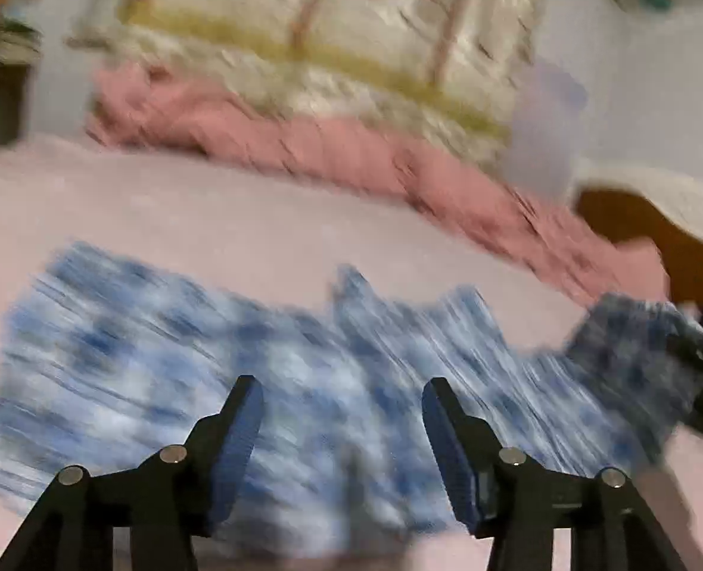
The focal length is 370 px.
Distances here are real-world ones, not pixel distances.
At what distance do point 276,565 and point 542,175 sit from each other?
173.5 centimetres

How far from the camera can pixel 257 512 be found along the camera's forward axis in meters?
0.138

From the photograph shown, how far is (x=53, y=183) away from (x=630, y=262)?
1260 mm

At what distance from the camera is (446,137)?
1.241 metres

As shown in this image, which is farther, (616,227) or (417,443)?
(616,227)

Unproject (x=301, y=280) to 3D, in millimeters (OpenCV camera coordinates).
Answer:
(-54, -5, 392)

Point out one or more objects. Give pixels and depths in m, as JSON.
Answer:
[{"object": "pink bed sheet", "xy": [222, 225], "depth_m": 0.461}, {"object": "crumpled pink quilt", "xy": [341, 153], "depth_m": 0.935}]

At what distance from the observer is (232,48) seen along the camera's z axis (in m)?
0.970

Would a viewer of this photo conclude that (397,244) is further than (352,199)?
No

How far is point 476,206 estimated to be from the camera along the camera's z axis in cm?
94.2

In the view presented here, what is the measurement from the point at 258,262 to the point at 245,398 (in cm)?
31.3

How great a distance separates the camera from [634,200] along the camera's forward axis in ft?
3.666

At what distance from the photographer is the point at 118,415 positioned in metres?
0.140

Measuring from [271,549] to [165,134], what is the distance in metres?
0.909

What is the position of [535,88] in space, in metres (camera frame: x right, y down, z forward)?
(0.806, -0.853, 1.270)

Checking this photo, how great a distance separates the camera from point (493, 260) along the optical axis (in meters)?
0.816

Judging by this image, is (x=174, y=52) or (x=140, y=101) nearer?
(x=140, y=101)

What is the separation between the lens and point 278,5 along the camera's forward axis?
0.962 metres
